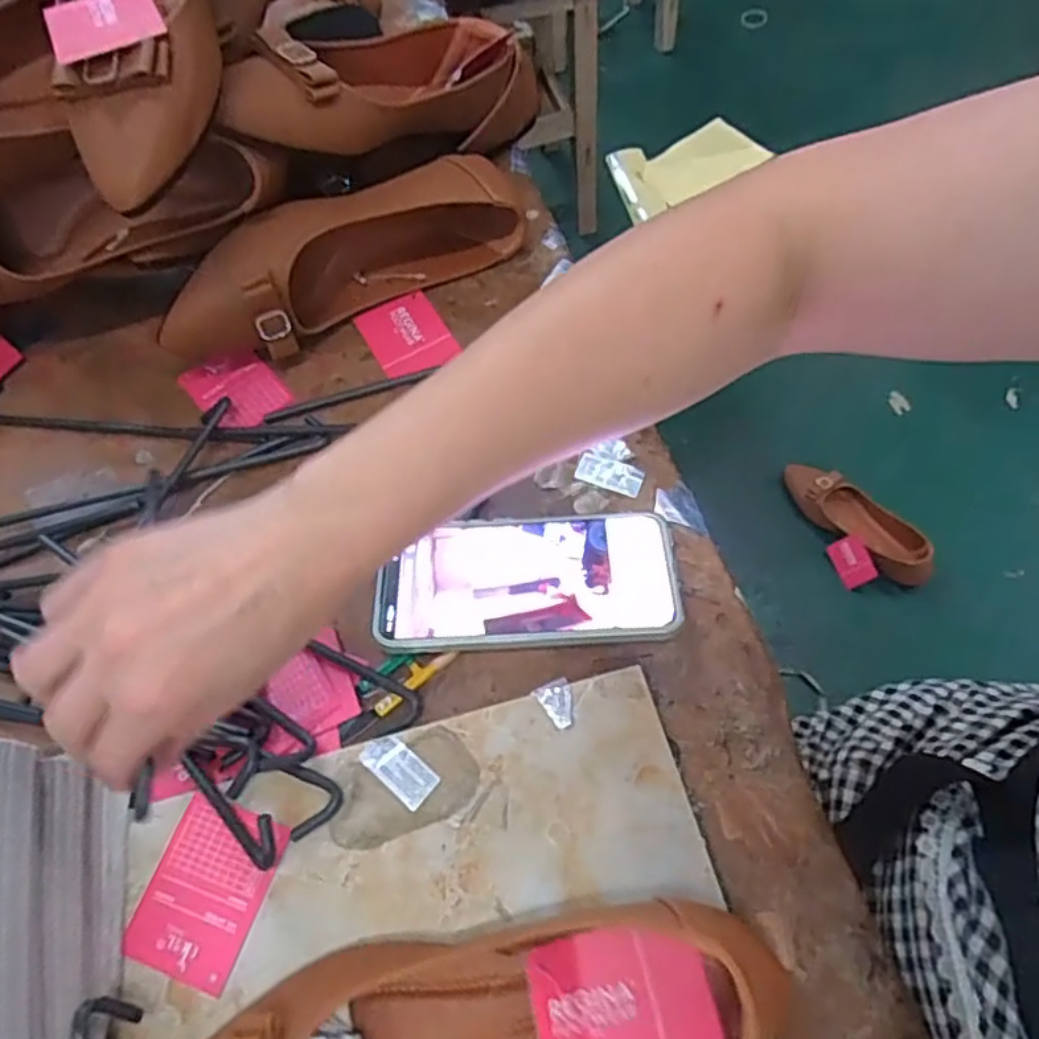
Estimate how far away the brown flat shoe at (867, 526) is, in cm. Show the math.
Opposite edges: (784, 470), (931, 575)
Physical span parallel to the image plane ≈ 28.4 cm
Span in pixels = √((931 - 784)² + (575 - 470)²) = 181 px
Focal length ≈ 750 px
Distance from the camera = focal length × physical span / span in pixels = 750 × 28.4 / 181 = 117.7 cm
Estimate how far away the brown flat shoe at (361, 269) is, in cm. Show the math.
Opposite edges: (159, 336), (520, 175)
Physical span parallel to the image plane ≈ 27.2 cm
Span in pixels = √((520 - 159)² + (336 - 175)²) = 395 px
Distance from the camera = focal length × physical span / span in pixels = 750 × 27.2 / 395 = 51.6 cm
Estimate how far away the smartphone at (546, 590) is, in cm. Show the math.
Opposite edges: (375, 590), (677, 577)
Physical span parallel to the image plane ≈ 16.8 cm
Span in pixels = √((677 - 375)² + (590 - 577)²) = 302 px
Distance from the camera = focal length × physical span / span in pixels = 750 × 16.8 / 302 = 41.7 cm
